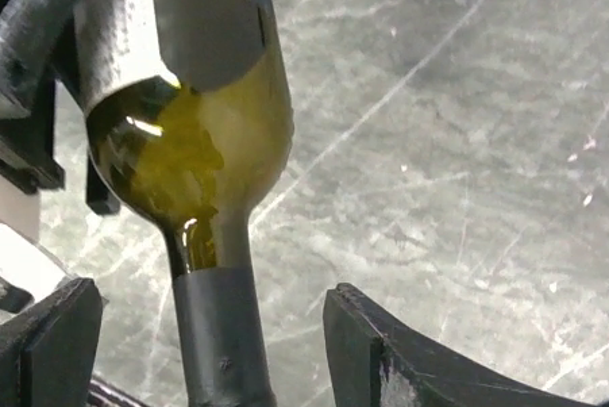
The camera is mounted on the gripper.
Is the closest approach of the TCP's axis to the wine bottle at (187,102) within 1 inch? yes
With 1 inch more along my pointing direction, would I still be short of the wine bottle at (187,102)? yes
